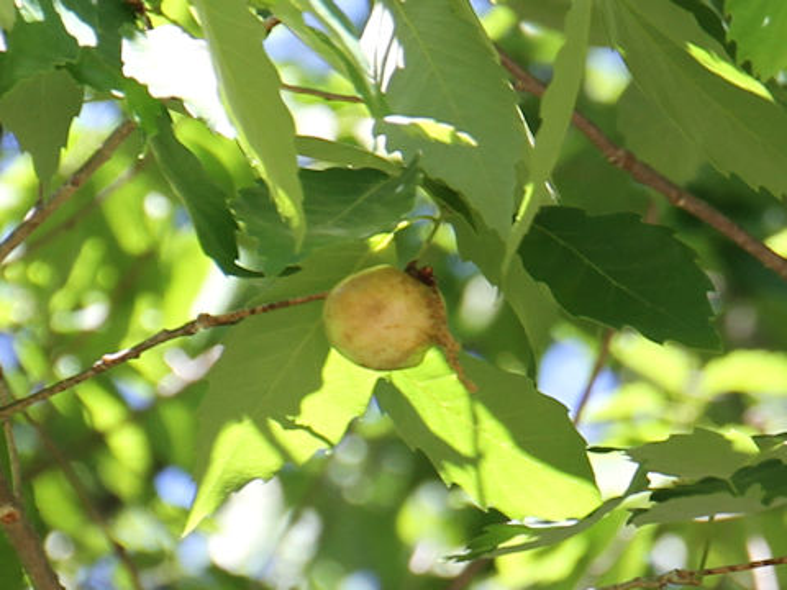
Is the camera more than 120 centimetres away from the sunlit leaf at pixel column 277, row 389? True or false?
false
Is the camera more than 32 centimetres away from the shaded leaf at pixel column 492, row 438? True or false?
true
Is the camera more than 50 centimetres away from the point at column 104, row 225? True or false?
true
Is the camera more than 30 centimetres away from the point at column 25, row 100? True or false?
true
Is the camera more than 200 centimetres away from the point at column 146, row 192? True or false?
false
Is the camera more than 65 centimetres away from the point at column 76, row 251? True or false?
true
